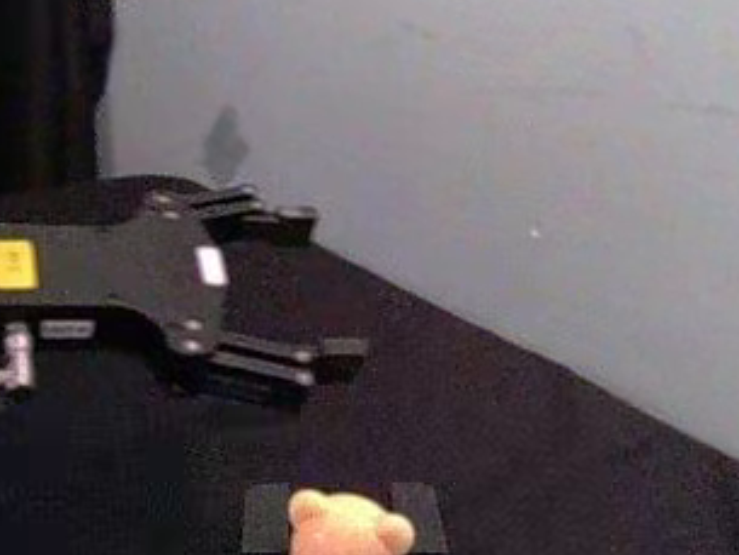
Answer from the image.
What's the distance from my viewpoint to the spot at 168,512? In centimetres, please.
44.1
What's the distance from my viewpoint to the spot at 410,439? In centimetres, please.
51.9
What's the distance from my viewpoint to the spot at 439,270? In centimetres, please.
67.8
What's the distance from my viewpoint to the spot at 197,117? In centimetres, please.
86.3
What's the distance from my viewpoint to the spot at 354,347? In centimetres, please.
36.2
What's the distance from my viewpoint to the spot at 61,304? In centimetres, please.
33.3
